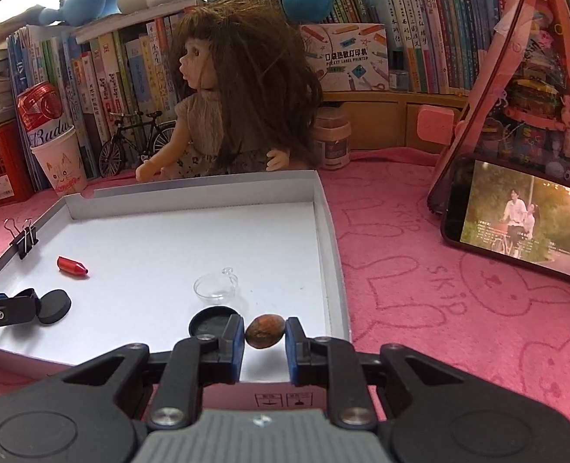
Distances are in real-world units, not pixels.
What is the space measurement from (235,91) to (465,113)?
241 millimetres

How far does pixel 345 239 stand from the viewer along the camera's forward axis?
0.278 meters

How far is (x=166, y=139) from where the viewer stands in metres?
0.449

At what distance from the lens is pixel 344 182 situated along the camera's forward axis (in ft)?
1.233

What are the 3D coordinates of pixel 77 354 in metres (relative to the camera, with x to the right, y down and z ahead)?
(-0.140, 0.083, 0.176)

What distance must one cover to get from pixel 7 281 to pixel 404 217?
396 mm

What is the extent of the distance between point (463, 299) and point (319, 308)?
0.107m

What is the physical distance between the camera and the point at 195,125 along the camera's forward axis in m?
0.370

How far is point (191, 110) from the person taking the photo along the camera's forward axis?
1.184 feet

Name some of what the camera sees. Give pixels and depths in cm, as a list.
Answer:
- brown stone (264, 331): 14.4 cm

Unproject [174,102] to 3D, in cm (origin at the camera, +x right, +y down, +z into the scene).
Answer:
(-16.5, -19.8, 44.7)

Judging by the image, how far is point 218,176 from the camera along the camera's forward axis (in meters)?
0.321

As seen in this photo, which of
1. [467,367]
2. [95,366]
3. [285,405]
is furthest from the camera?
[467,367]

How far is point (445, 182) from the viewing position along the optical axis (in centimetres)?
26.7

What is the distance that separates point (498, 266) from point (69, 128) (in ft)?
1.841

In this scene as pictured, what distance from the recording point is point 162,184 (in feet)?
1.068

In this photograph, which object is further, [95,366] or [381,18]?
[381,18]

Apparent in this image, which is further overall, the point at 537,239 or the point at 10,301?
the point at 537,239
